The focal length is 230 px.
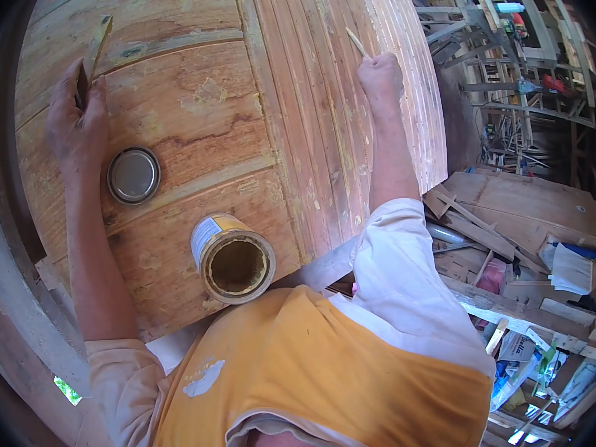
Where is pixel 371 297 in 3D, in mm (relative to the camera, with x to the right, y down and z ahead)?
(88, 89, 256)

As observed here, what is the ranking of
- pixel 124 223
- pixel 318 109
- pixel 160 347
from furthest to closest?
pixel 160 347
pixel 318 109
pixel 124 223

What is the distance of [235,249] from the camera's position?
31.5 centimetres

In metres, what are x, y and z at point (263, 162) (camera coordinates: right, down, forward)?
(-0.051, -0.089, 0.324)

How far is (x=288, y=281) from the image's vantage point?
1.650 feet

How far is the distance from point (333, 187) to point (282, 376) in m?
0.316

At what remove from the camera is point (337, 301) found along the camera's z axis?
0.934 ft

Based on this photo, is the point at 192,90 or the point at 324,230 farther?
the point at 324,230

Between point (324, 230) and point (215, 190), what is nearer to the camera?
point (215, 190)

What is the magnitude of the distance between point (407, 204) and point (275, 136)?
0.731 ft

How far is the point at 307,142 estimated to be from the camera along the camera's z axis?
1.167 feet

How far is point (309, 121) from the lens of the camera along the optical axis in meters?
0.347

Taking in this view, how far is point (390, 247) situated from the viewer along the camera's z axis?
0.903ft

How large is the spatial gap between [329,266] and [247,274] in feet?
1.014

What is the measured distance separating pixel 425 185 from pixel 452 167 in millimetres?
2380

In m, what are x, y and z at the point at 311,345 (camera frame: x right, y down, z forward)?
(0.014, 0.121, 0.204)

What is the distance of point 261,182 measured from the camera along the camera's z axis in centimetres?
33.2

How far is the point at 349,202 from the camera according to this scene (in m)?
0.435

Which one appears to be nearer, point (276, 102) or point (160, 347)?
point (276, 102)

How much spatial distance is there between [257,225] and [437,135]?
1.995 feet

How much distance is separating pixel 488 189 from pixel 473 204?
312mm

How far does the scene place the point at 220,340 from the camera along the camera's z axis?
280 mm

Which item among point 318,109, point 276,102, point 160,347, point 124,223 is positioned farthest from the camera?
point 160,347
